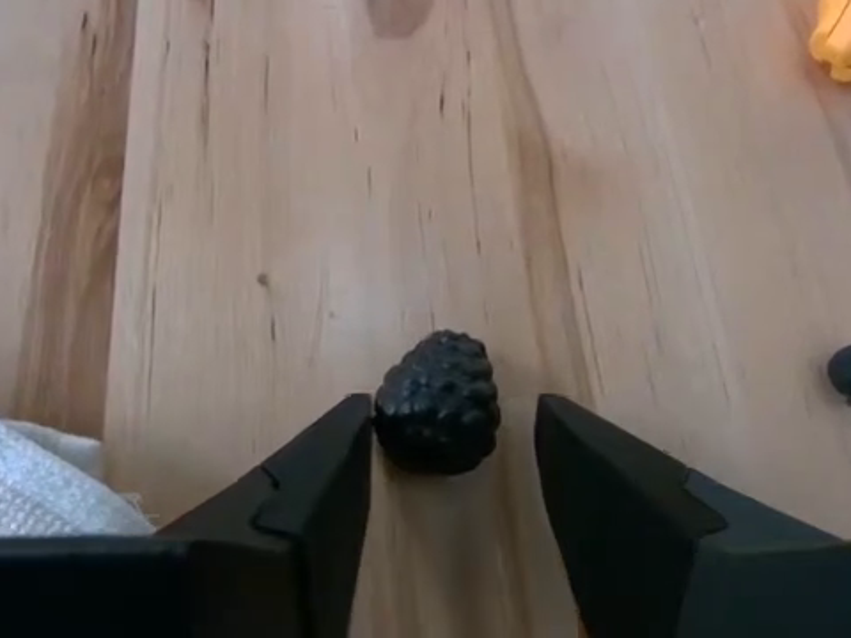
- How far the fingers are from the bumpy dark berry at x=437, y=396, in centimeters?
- 1.0 cm
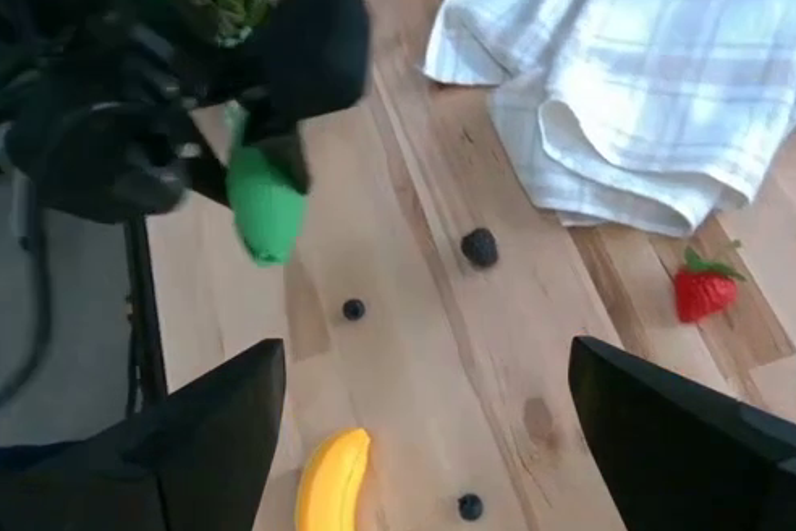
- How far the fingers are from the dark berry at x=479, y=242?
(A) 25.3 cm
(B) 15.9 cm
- A
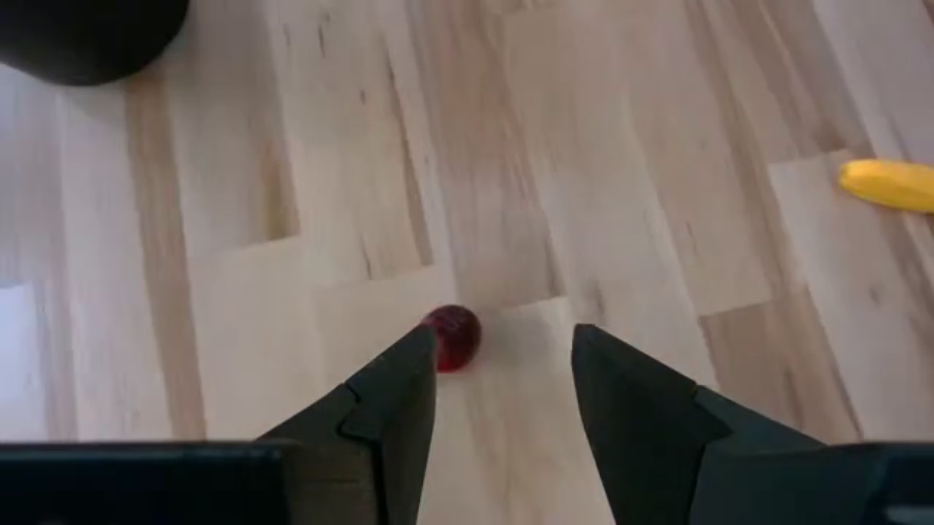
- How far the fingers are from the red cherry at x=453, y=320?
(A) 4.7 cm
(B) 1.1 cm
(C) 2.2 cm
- A
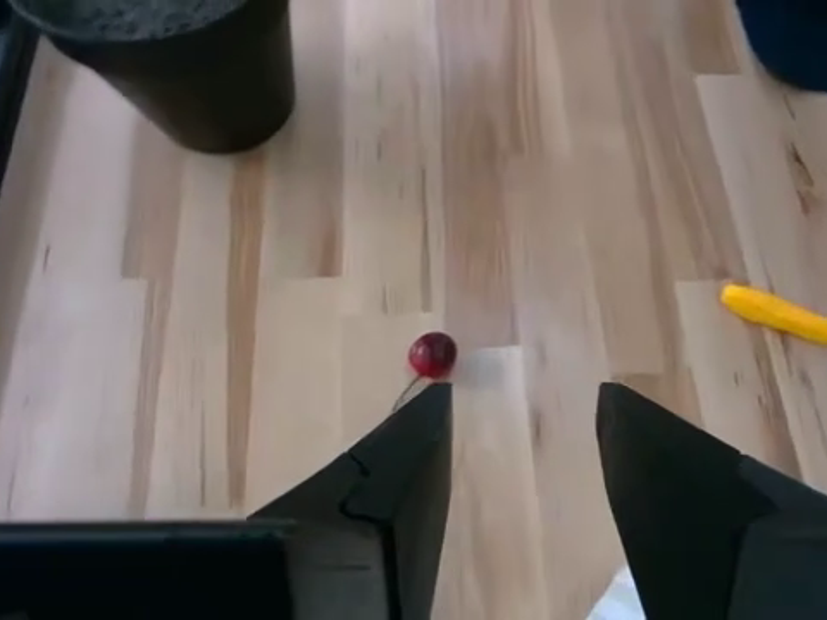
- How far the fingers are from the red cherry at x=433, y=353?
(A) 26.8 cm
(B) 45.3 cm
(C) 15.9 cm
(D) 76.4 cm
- C
